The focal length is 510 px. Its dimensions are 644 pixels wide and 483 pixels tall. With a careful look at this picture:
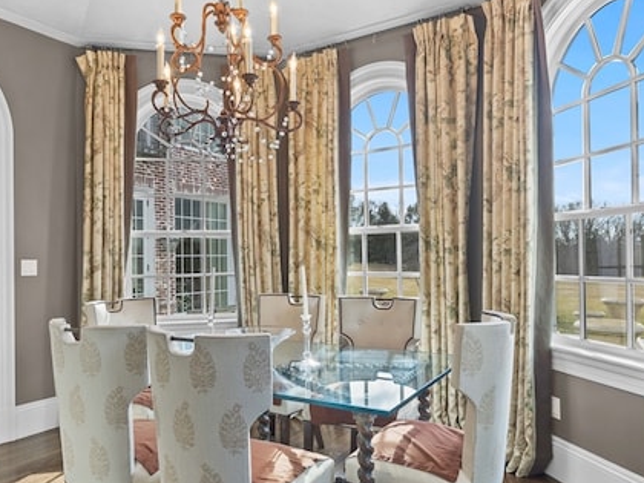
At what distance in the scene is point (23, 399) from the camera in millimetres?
3636

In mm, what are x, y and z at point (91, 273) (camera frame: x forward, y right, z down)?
(3929, -1840, 259)

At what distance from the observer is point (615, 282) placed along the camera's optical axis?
109 inches

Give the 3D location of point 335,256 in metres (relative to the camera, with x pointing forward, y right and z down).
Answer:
(4.11, 0.10, 0.13)

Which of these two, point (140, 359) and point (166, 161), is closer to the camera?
point (140, 359)

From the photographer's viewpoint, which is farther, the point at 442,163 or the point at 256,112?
the point at 256,112

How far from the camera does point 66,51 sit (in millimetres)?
4021

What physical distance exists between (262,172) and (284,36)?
1.14 m

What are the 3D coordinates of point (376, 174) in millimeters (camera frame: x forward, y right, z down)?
(4270, 447, -558)

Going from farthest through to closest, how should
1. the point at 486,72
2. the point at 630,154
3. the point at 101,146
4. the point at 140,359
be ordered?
the point at 101,146 → the point at 486,72 → the point at 630,154 → the point at 140,359

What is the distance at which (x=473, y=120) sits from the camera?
349 cm

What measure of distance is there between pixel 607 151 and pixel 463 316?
51.1 inches

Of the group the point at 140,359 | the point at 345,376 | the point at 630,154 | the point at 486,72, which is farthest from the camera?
the point at 486,72

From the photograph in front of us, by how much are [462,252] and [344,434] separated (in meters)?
1.55

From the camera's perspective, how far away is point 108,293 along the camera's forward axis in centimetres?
396

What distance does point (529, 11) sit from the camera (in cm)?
306

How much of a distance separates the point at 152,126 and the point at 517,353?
350 centimetres

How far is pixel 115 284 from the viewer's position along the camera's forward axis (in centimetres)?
402

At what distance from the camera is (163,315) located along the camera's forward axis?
14.7 ft

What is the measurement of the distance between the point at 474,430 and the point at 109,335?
55.1 inches

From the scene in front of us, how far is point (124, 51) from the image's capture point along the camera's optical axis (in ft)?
13.9

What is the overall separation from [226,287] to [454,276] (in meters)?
2.17

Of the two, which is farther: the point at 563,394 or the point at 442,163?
the point at 442,163
